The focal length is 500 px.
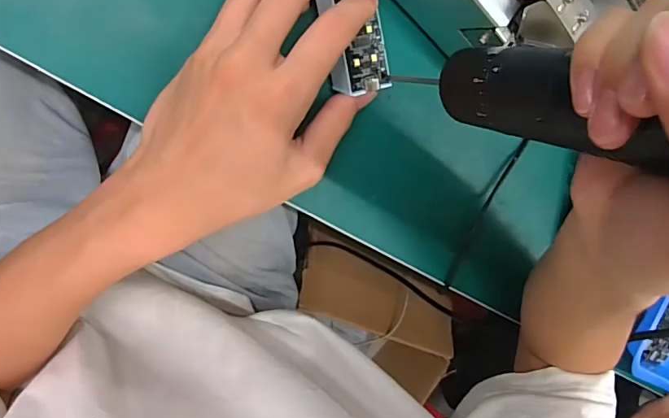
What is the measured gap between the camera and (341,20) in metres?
0.221

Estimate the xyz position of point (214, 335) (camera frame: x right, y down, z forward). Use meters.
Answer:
(-0.084, 0.091, 0.342)

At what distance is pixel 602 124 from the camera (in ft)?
0.400

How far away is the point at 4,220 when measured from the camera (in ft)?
1.291

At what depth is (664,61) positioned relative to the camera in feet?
0.293

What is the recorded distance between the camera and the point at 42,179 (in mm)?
428

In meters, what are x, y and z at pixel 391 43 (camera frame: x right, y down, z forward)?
(0.037, -0.101, 0.297)

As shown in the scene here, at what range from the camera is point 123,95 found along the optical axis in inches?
9.71

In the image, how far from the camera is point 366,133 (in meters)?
0.315

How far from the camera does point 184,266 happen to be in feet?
1.435

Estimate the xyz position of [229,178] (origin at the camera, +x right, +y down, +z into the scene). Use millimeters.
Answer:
(-49, -14, 232)

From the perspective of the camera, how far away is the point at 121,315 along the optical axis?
357mm
